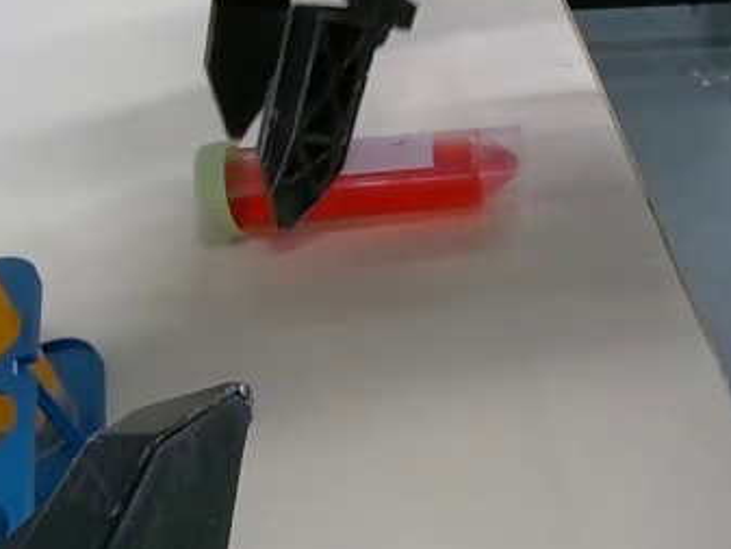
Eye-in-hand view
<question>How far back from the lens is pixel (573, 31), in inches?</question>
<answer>About 15.5 inches.</answer>
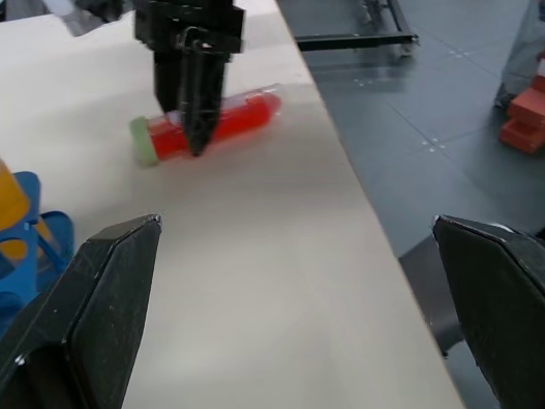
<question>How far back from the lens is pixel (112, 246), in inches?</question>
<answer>About 2.9 inches.</answer>
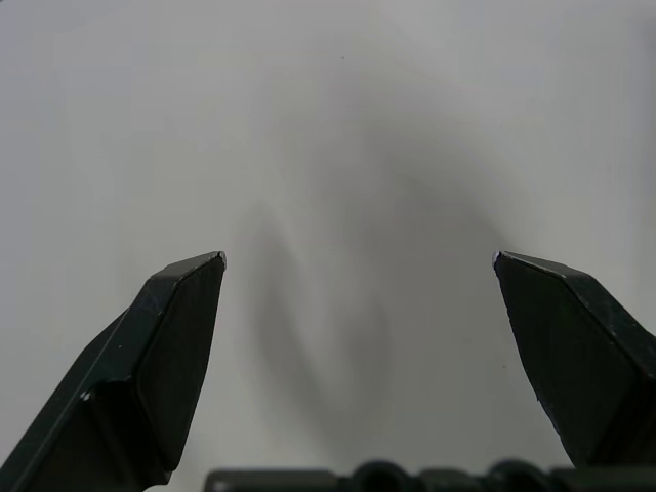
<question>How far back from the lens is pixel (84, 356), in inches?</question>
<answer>About 2.4 inches.</answer>
